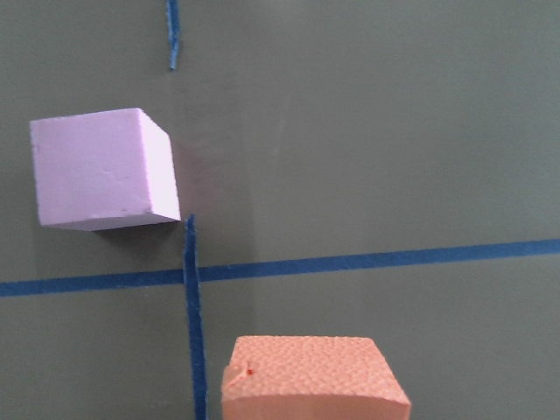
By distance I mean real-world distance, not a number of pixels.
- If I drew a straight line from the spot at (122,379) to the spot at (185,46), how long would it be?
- roughly 22.4 cm
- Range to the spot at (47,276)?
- roughly 26.4 cm
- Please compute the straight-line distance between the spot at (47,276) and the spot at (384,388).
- roughly 23.6 cm
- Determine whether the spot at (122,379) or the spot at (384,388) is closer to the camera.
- the spot at (384,388)
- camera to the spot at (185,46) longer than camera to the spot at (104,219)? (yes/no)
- yes
